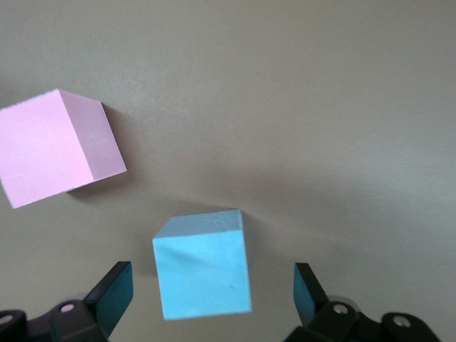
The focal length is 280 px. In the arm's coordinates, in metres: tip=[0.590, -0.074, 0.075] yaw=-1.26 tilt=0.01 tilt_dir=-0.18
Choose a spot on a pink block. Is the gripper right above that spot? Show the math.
Pink block: pixel (59, 147)
Where the gripper would land: (214, 263)
Gap right in the picture ≈ -0.098 m
Gap up in the picture ≈ 0.080 m
Picture right, in the arm's axes = (cos(yaw), sin(yaw)) = (cos(-1.26), sin(-1.26)) = (0.306, -0.952)
Picture up, in the arm's axes = (-sin(yaw), cos(yaw)) = (0.952, 0.306)
Move = gap right * picture right + gap up * picture up = -0.098 * (0.306, -0.952) + 0.080 * (0.952, 0.306) = (0.046, 0.118) m
New position = tip + move = (0.590, -0.074) + (0.046, 0.118) = (0.636, 0.044) m
Length of the move = sqrt(0.046^2 + 0.118^2) = 0.127 m
Lined up (within 0.02 m)? 0.127 >= 0.02, so no
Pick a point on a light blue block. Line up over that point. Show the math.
Light blue block: pixel (198, 249)
Where the gripper would land: (214, 263)
Gap right in the picture ≈ -0.011 m
Gap up in the picture ≈ 0.010 m
Picture right, in the arm's axes = (cos(yaw), sin(yaw)) = (cos(-1.26), sin(-1.26)) = (0.306, -0.952)
Picture up, in the arm's axes = (-sin(yaw), cos(yaw)) = (0.952, 0.306)
Move = gap right * picture right + gap up * picture up = -0.011 * (0.306, -0.952) + 0.010 * (0.952, 0.306) = (0.006, 0.014) m
New position = tip + move = (0.590, -0.074) + (0.006, 0.014) = (0.596, -0.060) m
Length of the move = sqrt(0.006^2 + 0.014^2) = 0.015 m
Lined up already (within 0.02 m)? 0.015 < 0.02, so yes
